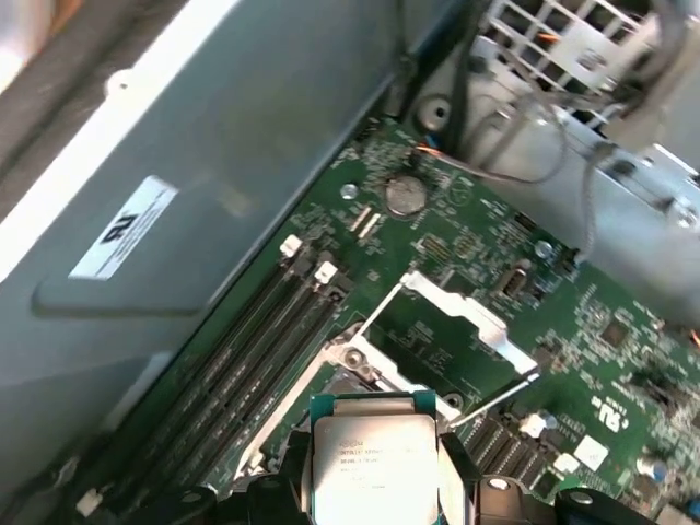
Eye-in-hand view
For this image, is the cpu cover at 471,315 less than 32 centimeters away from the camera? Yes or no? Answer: Yes.
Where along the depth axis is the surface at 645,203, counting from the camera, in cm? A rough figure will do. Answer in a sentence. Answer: That's 23 centimeters.
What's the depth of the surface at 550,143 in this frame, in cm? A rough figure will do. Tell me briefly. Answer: Around 23 centimeters.
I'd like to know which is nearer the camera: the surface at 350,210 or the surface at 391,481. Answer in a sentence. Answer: The surface at 391,481 is nearer.
